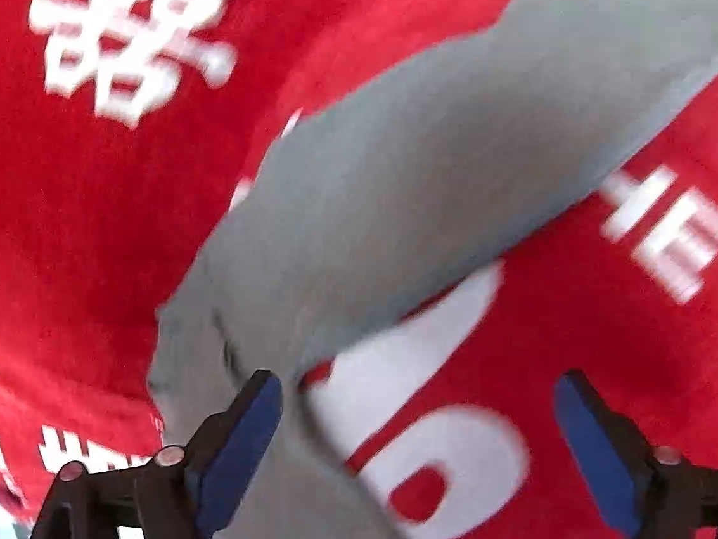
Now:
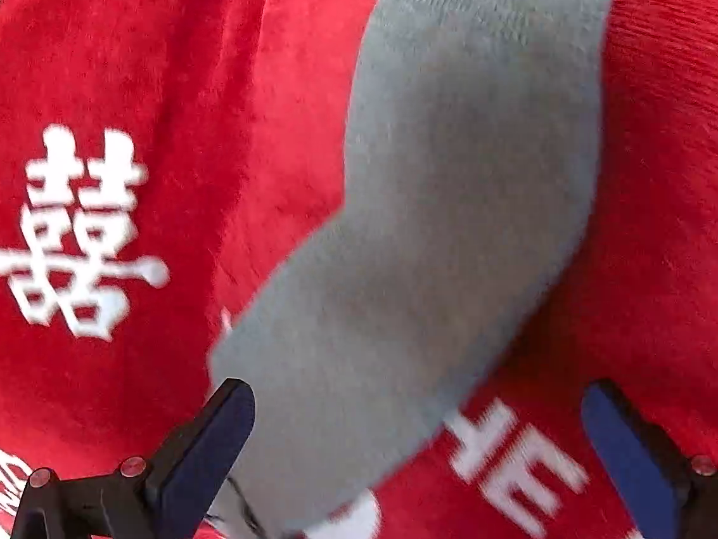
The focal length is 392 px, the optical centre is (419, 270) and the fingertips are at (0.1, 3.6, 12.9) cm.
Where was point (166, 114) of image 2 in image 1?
out of view
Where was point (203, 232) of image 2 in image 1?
[291, 42]
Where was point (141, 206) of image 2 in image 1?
out of view
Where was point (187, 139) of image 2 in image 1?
out of view
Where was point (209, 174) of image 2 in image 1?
out of view
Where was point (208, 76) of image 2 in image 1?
out of view
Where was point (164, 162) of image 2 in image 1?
out of view
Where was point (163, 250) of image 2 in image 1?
[241, 44]
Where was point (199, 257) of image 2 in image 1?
[277, 61]
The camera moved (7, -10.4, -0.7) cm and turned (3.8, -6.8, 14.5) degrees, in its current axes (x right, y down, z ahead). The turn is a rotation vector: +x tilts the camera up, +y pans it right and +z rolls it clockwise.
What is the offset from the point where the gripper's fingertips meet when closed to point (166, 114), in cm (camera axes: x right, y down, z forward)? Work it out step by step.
Same point in image 1: out of view, so can't triangulate
Depth: about 23.3 cm
Right of the camera: about -19.2 cm
Down from the camera: about -11.8 cm
Offset = (right, down, depth) - fingertips = (-19.2, -11.8, 23.3) - (0.1, 3.6, 12.9) = (-19.3, -15.4, 10.4) cm
Between the fingers? no
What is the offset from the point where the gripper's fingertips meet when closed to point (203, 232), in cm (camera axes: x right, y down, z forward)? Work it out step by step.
Same point in image 1: (291, 42)
Lens distortion: too large to triangulate
Depth: about 28.3 cm
Right of the camera: about -17.6 cm
Down from the camera: about -3.1 cm
Offset = (right, down, depth) - fingertips = (-17.6, -3.1, 28.3) - (0.1, 3.6, 12.9) = (-17.7, -6.7, 15.4) cm
Between the fingers? no
